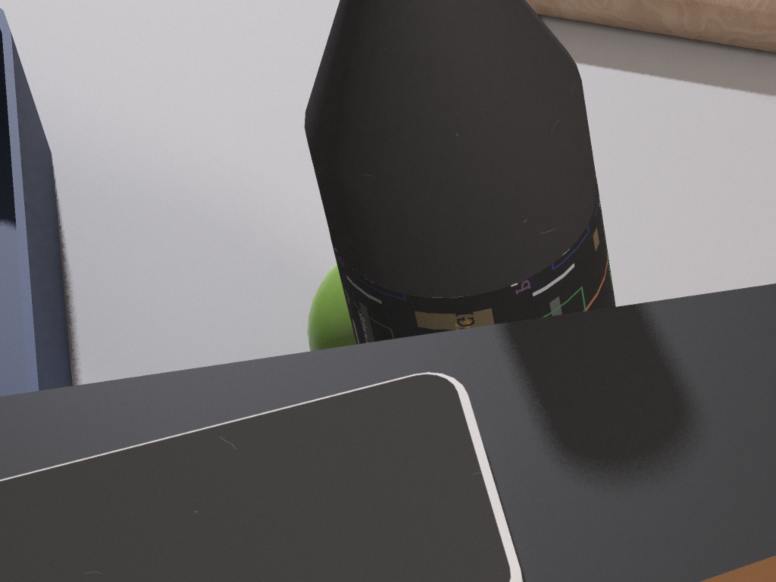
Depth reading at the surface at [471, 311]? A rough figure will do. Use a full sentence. The surface at [471, 311] appears at a camera distance of 748 mm.
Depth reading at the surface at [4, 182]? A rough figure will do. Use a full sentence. The surface at [4, 182] appears at a camera distance of 1038 mm.
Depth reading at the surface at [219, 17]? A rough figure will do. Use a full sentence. The surface at [219, 17] appears at a camera distance of 1093 mm.
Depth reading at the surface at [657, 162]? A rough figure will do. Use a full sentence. The surface at [657, 162] appears at a camera distance of 991 mm.
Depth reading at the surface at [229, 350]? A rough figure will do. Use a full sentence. The surface at [229, 350] appears at a camera distance of 959 mm.
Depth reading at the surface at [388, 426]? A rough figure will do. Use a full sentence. The surface at [388, 426] appears at a camera distance of 607 mm.
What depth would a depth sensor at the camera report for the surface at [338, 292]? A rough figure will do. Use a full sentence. The estimated depth of the surface at [338, 292] from the camera is 895 mm.
